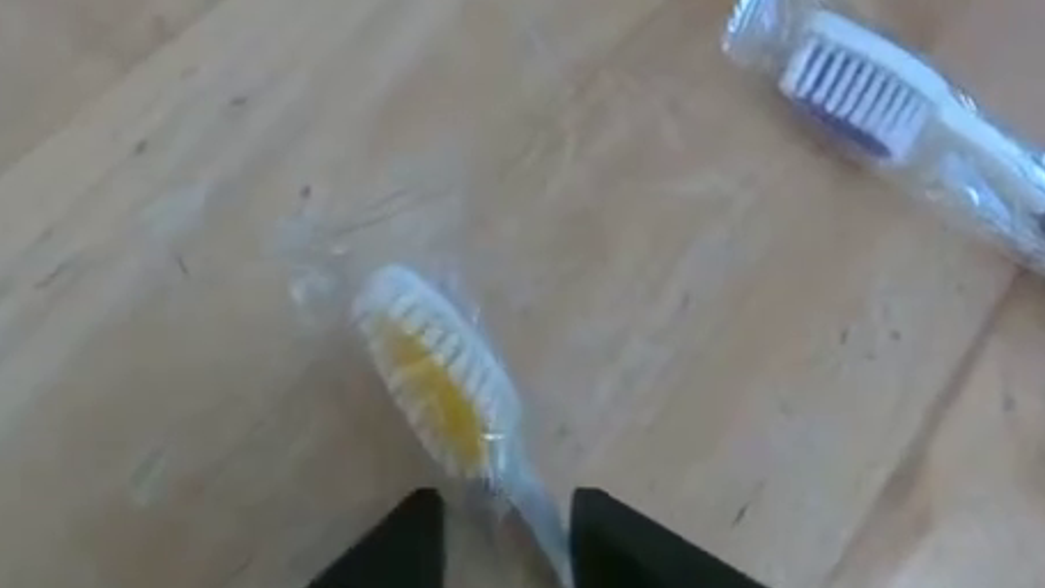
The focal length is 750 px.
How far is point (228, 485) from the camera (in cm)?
9.7
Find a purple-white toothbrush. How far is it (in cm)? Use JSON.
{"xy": [965, 141], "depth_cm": 14.1}
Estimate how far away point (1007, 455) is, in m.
0.14
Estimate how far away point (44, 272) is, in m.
0.09
